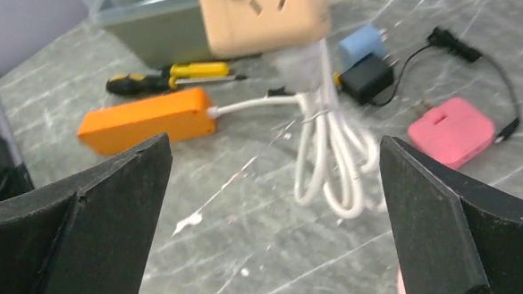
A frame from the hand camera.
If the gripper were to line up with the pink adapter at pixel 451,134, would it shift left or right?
right
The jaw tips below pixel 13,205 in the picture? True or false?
False.
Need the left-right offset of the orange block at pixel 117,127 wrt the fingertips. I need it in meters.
0.19 to the left
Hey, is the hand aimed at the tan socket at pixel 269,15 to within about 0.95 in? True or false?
True.
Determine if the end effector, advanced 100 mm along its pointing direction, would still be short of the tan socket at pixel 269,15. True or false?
False.
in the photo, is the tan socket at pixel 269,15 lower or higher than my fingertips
Higher.
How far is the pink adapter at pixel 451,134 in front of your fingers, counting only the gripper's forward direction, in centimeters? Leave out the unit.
12
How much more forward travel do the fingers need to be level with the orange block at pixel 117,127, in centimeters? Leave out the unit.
17
